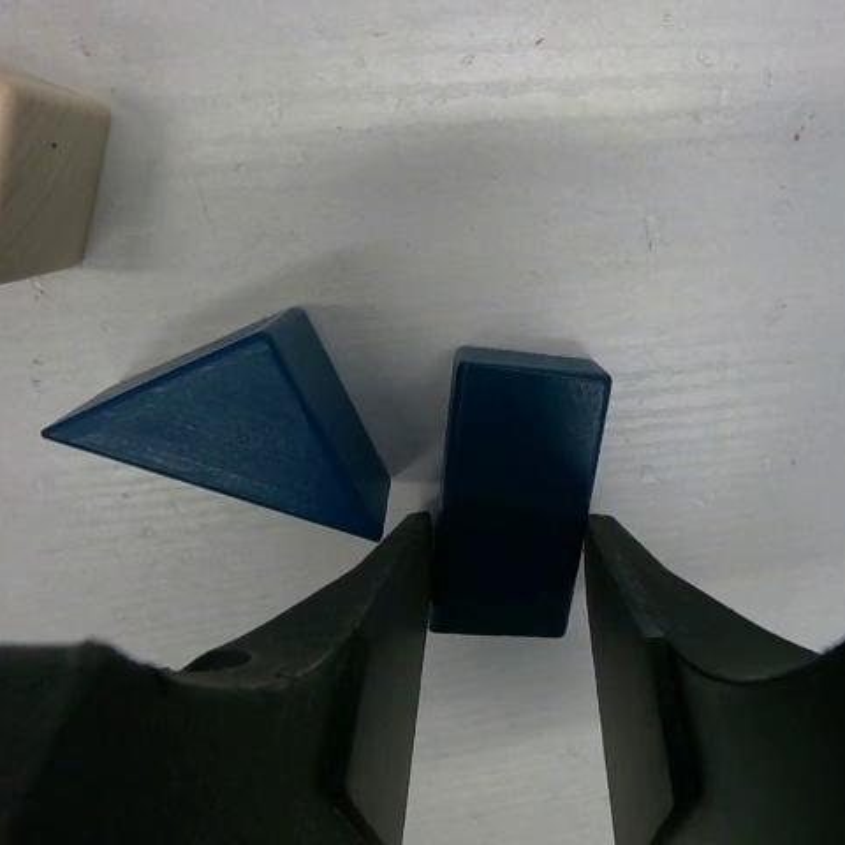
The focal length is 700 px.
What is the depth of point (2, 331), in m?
0.126
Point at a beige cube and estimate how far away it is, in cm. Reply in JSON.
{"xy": [13, 168], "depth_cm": 9.6}
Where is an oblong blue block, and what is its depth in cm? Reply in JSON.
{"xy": [520, 484], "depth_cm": 13.4}
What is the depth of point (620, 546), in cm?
12.0
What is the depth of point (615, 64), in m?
0.118
